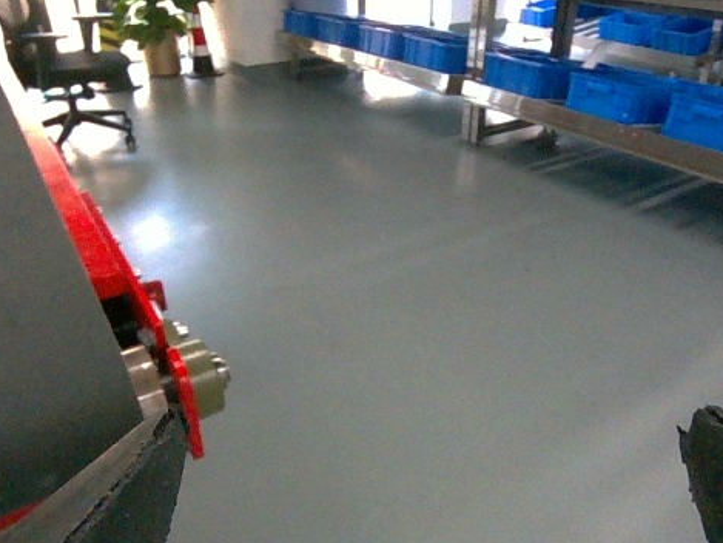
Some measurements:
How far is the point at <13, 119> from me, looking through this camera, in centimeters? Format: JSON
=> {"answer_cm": 102.1}
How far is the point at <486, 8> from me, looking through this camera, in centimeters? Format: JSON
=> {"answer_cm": 301.7}
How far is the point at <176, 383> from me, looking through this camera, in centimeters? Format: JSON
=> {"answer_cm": 47.7}
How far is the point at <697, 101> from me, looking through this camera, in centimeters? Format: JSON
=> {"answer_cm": 226.8}
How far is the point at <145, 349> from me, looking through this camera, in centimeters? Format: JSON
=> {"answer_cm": 50.4}
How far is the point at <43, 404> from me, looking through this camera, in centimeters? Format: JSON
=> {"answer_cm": 44.1}
